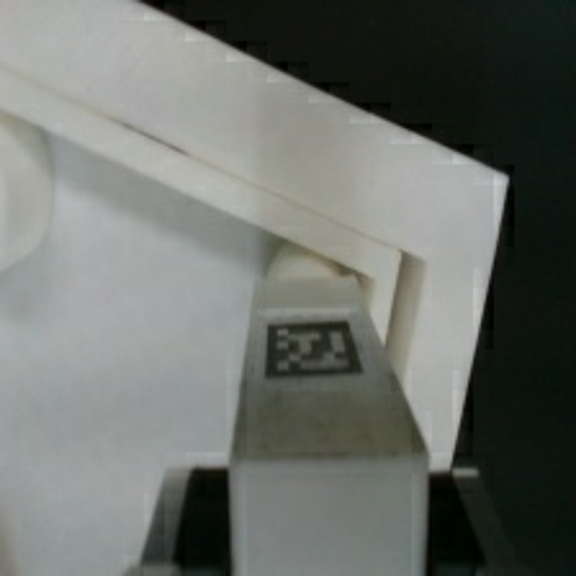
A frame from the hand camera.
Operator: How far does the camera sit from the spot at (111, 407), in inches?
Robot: 6.4 inches
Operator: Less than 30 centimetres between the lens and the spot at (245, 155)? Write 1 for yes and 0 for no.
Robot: 1
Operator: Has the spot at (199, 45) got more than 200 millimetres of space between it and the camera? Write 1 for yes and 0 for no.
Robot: 0
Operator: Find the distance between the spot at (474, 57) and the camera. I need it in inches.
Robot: 5.6 inches
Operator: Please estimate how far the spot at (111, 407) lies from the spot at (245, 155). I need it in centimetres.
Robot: 8.7 centimetres
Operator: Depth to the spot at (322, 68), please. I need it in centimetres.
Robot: 14.4 centimetres
